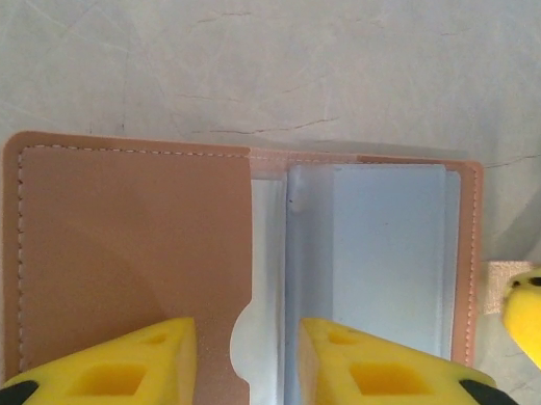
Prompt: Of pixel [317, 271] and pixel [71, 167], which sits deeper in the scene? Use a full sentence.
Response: Measured from the camera, the farther of pixel [317, 271] and pixel [71, 167] is pixel [317, 271].

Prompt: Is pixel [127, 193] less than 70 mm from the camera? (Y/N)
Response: N

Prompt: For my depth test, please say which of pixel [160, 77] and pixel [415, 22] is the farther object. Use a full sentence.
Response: Between pixel [160, 77] and pixel [415, 22], the more distant from the lens is pixel [415, 22].

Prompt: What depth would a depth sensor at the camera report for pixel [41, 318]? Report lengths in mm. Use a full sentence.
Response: Pixel [41, 318] has a depth from the camera of 86 mm.

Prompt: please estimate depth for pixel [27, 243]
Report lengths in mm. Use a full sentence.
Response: The distance from the camera to pixel [27, 243] is 84 mm.

